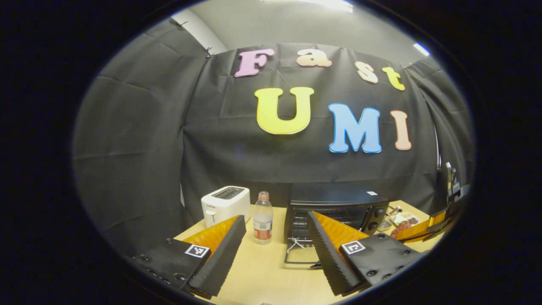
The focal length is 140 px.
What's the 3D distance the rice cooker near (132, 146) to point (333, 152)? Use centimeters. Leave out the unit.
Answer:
Not in view
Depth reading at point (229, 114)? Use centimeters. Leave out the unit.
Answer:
78.0
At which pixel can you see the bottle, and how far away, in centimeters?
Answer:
(263, 217), 38.3 cm
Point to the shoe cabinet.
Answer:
No shoe cabinet in view
